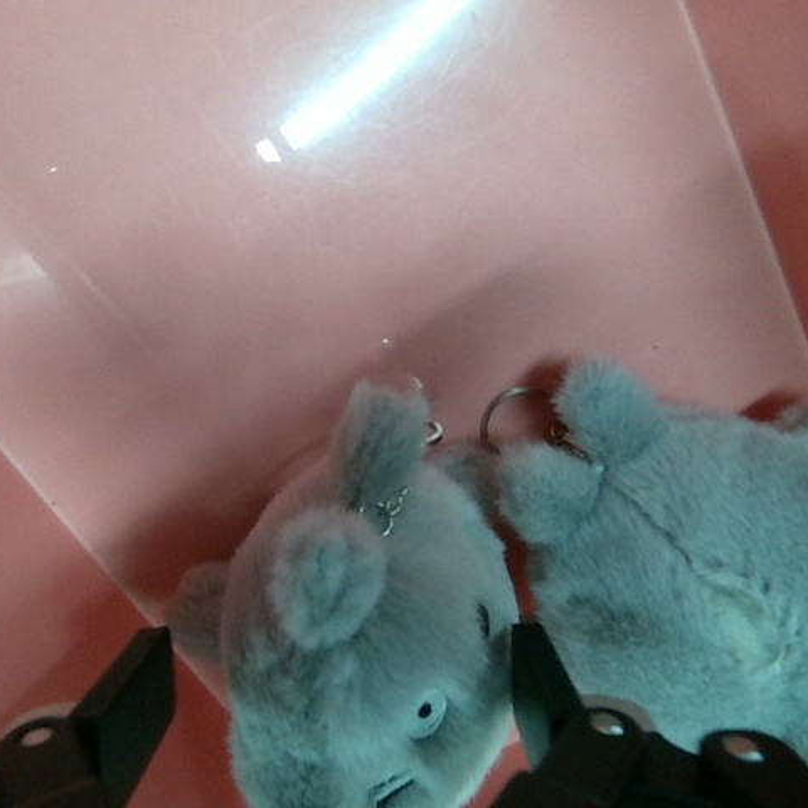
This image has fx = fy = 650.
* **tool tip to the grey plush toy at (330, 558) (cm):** 6.7
